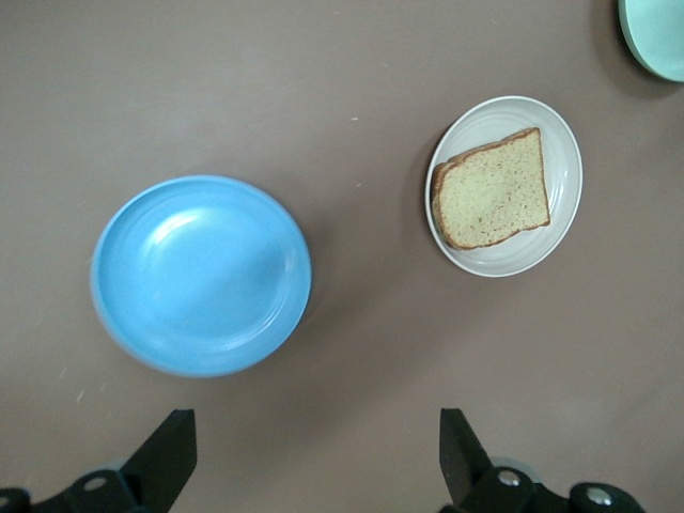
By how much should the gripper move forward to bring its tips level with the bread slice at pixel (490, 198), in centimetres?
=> Roughly 29.6 centimetres.
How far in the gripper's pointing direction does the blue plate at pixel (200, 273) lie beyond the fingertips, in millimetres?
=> Roughly 248 millimetres.
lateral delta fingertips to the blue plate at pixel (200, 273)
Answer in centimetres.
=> 13.4 centimetres to the left.
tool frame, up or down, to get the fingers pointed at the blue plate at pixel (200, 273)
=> Up.
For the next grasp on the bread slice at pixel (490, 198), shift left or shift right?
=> Right.
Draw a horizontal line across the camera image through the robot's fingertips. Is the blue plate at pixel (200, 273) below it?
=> No.
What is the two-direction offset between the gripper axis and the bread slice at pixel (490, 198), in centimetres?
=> 16.7 centimetres to the right; 10.5 centimetres up.
